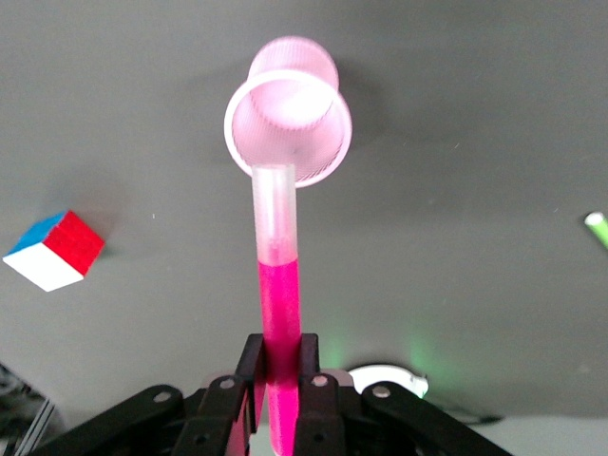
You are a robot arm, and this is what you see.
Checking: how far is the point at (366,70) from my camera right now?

33 centimetres

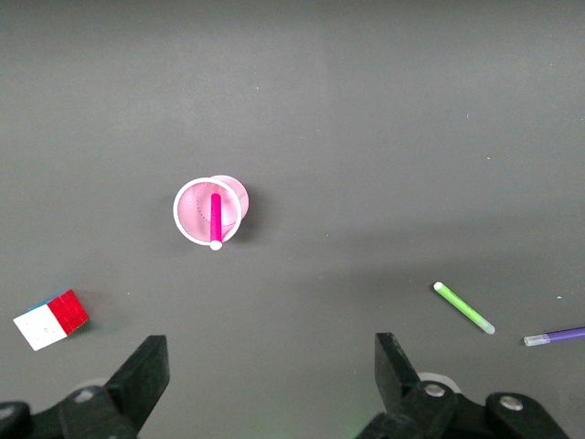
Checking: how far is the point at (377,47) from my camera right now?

51 centimetres

